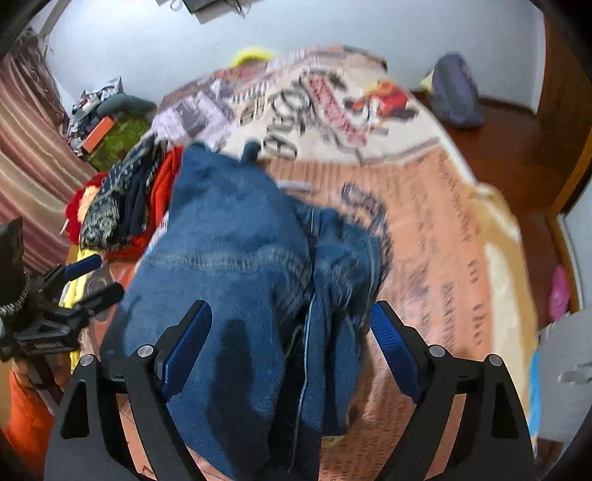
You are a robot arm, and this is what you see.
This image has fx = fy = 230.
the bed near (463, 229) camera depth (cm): 18.8
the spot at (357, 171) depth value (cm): 29.3
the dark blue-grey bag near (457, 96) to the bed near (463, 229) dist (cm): 123.4
